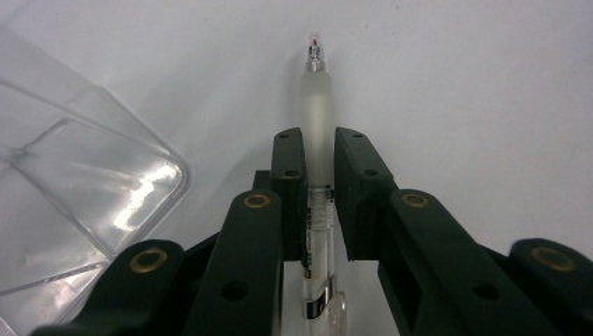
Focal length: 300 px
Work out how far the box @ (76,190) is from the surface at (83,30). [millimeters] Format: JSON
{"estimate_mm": 67}
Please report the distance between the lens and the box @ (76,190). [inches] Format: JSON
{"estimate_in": 4.5}
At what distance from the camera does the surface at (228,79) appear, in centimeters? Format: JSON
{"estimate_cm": 12.2}
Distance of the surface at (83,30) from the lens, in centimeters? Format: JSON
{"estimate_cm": 12.6}
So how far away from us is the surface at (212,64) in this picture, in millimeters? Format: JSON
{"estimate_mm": 123}
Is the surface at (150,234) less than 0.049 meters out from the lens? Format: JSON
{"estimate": false}
